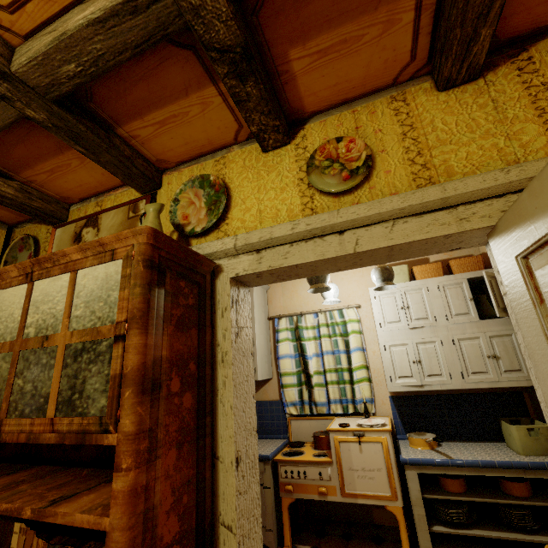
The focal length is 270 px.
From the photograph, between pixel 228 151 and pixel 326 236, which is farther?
pixel 228 151

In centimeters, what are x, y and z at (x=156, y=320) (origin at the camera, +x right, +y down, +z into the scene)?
(-41, 16, 95)

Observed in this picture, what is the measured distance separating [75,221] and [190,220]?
38.7 inches

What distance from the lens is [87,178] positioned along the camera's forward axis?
68.9 inches

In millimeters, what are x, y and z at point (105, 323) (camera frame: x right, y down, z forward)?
(-575, 168, 937)

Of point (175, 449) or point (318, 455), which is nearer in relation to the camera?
point (175, 449)

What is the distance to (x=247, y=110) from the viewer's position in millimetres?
1230

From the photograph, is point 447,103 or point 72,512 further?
point 447,103

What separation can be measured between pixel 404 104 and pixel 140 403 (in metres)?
1.61

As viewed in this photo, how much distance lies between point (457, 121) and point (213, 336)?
4.63 feet

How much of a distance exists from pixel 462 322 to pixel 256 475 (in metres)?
2.55

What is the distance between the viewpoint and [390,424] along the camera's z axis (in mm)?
2750

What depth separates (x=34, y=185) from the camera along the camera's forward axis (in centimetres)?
177

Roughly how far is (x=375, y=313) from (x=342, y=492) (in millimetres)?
1766

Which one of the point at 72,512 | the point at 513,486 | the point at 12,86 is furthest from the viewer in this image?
the point at 513,486

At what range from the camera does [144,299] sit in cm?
92

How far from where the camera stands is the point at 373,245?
3.63ft

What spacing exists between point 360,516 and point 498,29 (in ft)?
13.6

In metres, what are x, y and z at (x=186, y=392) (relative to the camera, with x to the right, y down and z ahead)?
(-0.33, 0.44, 1.02)

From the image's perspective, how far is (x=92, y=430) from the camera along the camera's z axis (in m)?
0.83

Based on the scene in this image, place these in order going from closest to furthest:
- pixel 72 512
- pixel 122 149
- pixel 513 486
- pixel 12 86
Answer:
pixel 72 512 → pixel 12 86 → pixel 122 149 → pixel 513 486

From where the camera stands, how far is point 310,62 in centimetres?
118

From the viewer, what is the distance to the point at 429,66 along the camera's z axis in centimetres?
123
